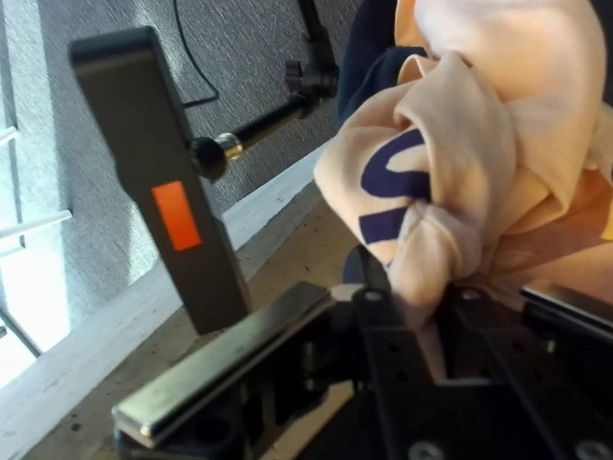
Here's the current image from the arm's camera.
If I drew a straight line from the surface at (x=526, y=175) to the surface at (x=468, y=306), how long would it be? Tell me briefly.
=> It's about 2.0 inches.
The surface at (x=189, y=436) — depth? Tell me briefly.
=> Approximately 3.4 inches.
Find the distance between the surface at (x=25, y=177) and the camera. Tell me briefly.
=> 81.4 inches from the camera.
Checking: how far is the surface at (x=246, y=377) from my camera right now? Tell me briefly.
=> The camera is 3.9 inches from the surface at (x=246, y=377).
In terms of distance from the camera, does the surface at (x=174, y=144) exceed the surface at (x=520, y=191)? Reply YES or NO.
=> YES.
